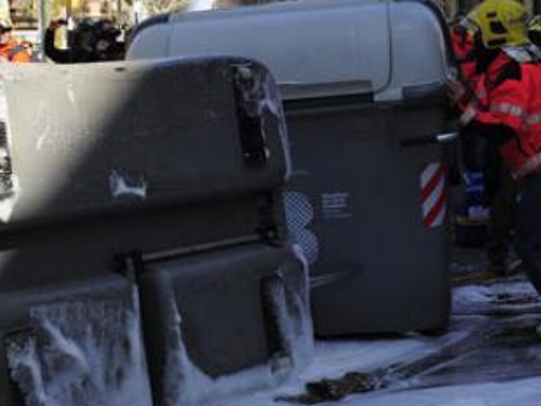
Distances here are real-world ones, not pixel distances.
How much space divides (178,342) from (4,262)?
0.72 m

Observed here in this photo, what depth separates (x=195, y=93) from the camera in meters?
4.19

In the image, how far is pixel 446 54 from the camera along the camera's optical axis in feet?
21.2

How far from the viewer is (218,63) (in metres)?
4.29

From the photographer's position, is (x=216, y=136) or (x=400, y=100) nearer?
(x=216, y=136)

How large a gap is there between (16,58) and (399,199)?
5471 millimetres

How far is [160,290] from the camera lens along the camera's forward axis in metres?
4.12

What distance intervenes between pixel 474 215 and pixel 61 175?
745cm

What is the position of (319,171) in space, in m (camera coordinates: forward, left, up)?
(6.45, -0.25, 0.16)

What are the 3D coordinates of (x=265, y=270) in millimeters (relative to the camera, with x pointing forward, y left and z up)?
(4442, 19, -239)

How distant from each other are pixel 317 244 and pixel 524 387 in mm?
1403

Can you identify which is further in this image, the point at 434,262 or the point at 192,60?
the point at 434,262

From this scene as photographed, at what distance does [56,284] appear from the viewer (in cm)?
387

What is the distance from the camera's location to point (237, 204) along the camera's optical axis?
4.46 metres

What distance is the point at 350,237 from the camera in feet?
21.2

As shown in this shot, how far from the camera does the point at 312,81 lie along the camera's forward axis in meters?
6.37

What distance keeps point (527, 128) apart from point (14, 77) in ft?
11.5

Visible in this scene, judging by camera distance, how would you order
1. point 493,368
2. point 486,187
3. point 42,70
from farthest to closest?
point 486,187
point 493,368
point 42,70

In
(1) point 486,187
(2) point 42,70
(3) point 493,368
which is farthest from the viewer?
(1) point 486,187

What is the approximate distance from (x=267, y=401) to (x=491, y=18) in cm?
255

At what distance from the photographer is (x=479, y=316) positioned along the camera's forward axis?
733 cm

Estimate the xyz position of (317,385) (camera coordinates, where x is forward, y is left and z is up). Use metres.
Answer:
(5.65, -0.21, -0.82)

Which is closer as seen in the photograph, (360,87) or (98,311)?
(98,311)
